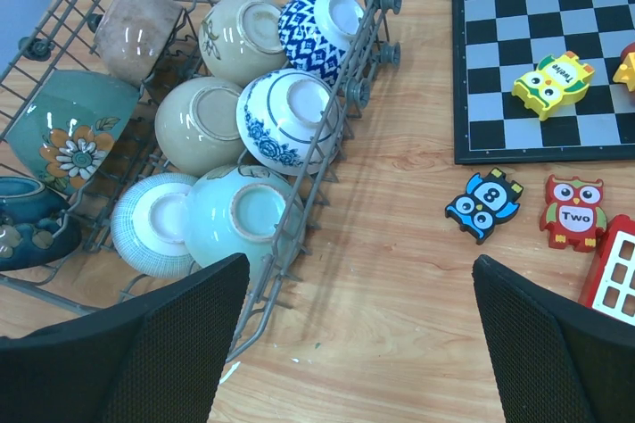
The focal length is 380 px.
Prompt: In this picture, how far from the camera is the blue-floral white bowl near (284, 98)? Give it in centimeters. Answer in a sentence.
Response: Seen from the camera, the blue-floral white bowl near (284, 98) lies at a depth of 36 centimeters.

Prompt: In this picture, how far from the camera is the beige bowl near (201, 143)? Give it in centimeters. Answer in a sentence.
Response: Seen from the camera, the beige bowl near (201, 143) lies at a depth of 38 centimeters.

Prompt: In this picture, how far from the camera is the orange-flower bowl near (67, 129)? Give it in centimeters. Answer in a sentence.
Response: Seen from the camera, the orange-flower bowl near (67, 129) lies at a depth of 39 centimeters.

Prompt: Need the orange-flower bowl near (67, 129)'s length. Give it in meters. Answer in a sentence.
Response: Measured end to end, the orange-flower bowl near (67, 129) is approximately 0.13 meters.

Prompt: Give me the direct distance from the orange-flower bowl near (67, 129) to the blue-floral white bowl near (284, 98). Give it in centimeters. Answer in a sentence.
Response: The vector from the orange-flower bowl near (67, 129) to the blue-floral white bowl near (284, 98) has a length of 23 centimeters.

